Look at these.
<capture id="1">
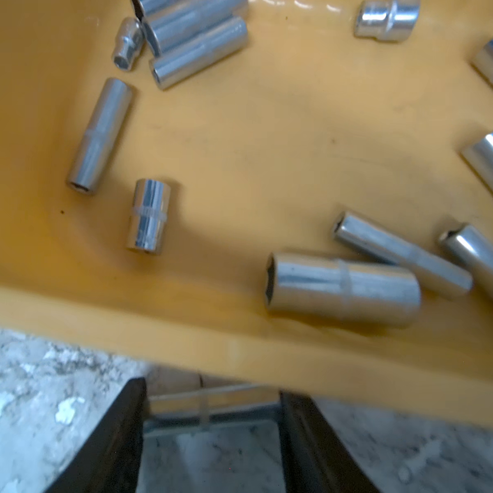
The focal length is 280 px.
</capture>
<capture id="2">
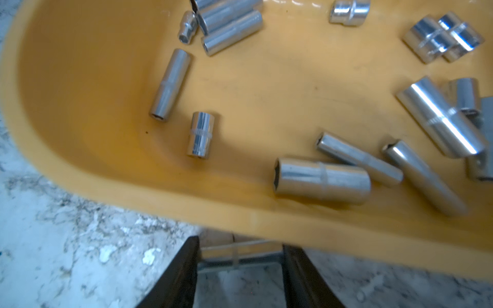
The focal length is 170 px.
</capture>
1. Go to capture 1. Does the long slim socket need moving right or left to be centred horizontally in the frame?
Right
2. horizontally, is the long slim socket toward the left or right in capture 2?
Left
